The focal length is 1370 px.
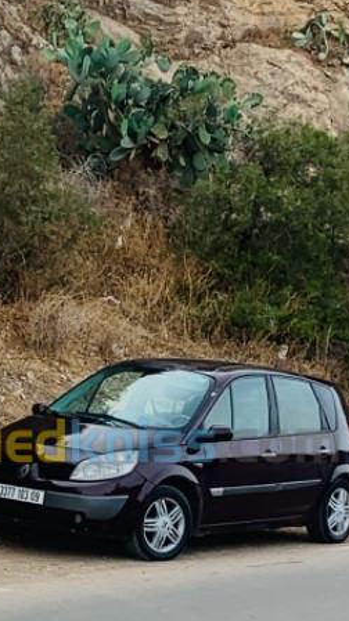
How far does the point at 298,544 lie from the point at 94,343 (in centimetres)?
530

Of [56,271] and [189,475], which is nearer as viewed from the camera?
[189,475]

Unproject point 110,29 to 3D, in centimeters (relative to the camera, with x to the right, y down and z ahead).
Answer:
(-114, -493, 2470)

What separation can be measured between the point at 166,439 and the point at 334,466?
228 centimetres

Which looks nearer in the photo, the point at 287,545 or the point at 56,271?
the point at 287,545

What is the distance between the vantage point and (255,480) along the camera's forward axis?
1181 cm

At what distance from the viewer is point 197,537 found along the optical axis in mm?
11852

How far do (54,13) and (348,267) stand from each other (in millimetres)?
7156

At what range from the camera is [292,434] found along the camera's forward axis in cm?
1247

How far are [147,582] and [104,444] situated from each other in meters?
1.46

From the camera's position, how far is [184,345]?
18.0m

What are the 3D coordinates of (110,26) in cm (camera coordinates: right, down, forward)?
(-115, -500, 2483)

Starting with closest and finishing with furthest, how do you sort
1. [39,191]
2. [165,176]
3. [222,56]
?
[39,191], [165,176], [222,56]

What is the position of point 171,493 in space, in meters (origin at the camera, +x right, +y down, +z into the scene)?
(-0.03, 1.47, 10.94)

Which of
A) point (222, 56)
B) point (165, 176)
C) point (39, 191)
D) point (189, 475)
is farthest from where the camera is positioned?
point (222, 56)

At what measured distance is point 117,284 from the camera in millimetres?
18729

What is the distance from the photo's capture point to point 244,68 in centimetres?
2517

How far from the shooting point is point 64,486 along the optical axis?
10.5 meters

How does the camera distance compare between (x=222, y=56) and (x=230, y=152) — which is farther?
(x=222, y=56)

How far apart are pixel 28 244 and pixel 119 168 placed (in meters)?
3.82

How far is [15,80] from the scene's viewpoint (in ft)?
71.7

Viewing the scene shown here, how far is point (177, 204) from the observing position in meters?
20.2

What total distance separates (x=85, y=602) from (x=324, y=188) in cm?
1124
